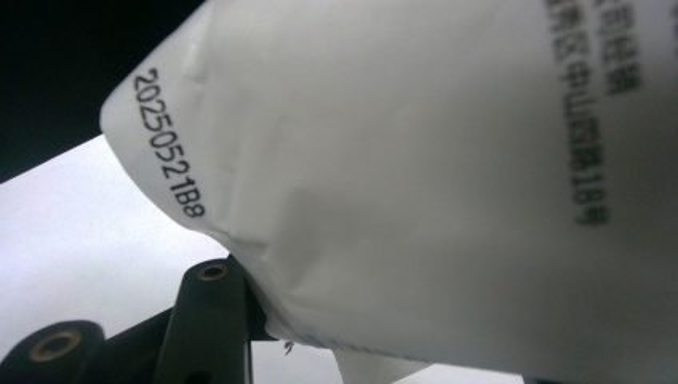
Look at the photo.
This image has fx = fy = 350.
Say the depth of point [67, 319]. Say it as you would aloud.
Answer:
Nineteen centimetres.
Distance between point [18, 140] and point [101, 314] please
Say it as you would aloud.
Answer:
Twenty-three centimetres.
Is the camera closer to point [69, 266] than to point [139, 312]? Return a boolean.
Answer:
False
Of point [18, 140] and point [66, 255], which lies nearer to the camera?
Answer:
Point [66, 255].
